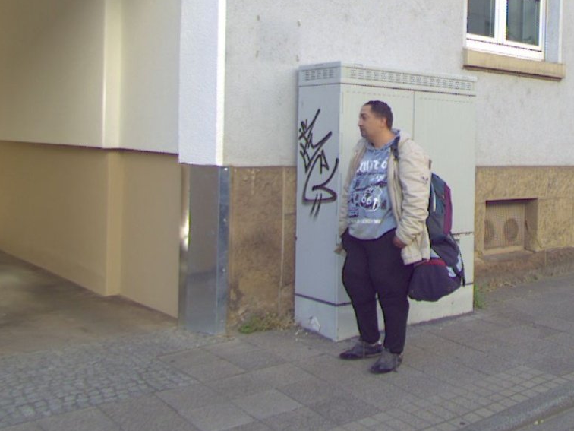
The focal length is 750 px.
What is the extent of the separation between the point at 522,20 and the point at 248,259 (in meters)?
4.40

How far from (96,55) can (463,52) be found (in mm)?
3142

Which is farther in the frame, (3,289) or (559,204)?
(559,204)

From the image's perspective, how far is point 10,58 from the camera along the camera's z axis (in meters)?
8.47

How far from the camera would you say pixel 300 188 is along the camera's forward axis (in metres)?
5.54

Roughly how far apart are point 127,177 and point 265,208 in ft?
5.49

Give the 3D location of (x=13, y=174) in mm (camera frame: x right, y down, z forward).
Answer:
(-2907, -447, 8707)

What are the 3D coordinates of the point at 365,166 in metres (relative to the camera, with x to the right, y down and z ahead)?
(0.50, -0.29, 4.66)

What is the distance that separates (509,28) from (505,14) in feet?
1.58

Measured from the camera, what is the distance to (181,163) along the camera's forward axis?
5.65 m

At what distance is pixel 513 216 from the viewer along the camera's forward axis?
23.9 ft

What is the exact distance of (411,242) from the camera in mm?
4410

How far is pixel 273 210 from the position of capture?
215 inches

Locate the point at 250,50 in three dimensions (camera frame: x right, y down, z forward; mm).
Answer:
(-245, -1102, 5260)

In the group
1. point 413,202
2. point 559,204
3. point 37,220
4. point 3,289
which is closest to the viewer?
point 413,202

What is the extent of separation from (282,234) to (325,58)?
1299 millimetres

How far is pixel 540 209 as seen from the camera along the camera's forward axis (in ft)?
23.9

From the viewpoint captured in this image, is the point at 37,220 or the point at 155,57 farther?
the point at 37,220

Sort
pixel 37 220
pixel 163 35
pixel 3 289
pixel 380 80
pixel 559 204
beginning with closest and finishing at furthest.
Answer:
pixel 380 80, pixel 163 35, pixel 3 289, pixel 559 204, pixel 37 220

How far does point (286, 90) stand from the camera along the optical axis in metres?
5.49

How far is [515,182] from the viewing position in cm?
701

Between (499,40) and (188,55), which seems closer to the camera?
(188,55)

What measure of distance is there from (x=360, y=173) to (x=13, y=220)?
5.30 m
